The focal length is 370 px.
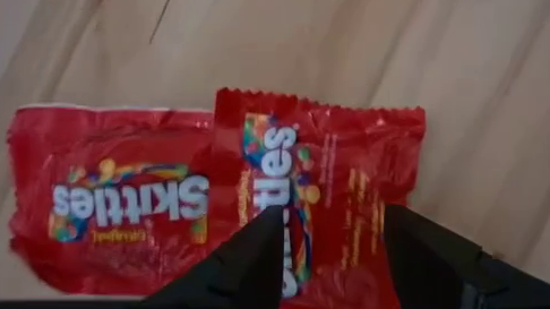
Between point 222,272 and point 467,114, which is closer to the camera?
point 222,272

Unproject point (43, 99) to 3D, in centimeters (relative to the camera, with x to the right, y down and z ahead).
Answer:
(-9.0, -2.2, 14.8)

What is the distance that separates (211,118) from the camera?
0.131 meters

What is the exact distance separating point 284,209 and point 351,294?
0.036 meters

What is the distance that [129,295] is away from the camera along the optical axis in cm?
13.5

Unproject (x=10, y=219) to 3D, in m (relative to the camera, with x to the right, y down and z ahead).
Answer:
(-0.102, 0.025, 0.146)

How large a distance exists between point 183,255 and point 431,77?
0.107m

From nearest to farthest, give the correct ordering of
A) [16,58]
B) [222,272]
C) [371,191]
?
[222,272], [371,191], [16,58]

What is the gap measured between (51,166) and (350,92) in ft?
0.364

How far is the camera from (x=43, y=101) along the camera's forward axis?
0.148 m

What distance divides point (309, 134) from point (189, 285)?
7.3 centimetres

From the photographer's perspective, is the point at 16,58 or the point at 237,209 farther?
the point at 16,58

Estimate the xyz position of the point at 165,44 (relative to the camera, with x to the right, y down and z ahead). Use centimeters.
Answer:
(-4.1, -4.2, 14.1)

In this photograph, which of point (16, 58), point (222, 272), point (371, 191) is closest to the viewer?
point (222, 272)

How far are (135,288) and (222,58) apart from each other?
90 millimetres

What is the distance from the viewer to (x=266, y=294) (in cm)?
7.8

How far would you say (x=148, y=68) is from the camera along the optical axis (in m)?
0.142

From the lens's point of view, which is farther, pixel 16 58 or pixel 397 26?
pixel 16 58

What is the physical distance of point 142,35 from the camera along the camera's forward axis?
0.143 m

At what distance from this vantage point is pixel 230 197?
12.6 cm

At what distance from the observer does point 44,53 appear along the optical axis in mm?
149

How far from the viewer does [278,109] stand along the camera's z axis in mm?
127

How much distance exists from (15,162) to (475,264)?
0.506ft
